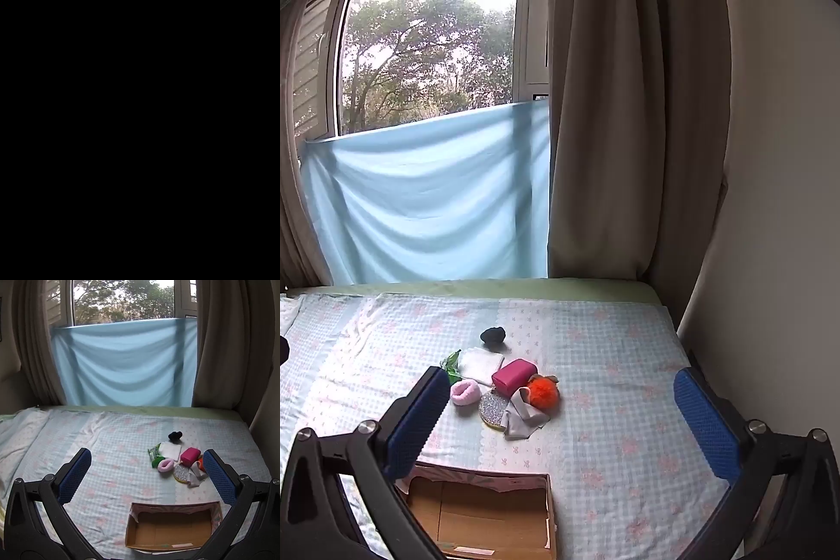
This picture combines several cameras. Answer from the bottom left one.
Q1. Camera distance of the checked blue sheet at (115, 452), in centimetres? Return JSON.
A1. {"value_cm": 68.2}

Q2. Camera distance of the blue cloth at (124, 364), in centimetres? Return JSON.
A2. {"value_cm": 100.0}

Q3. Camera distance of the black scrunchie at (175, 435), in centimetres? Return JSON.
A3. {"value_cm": 68.1}

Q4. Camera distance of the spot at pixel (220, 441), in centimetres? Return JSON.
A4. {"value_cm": 66.0}

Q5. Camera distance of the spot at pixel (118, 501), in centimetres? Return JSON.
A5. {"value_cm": 48.2}

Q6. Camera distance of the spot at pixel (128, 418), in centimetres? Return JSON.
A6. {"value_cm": 87.5}

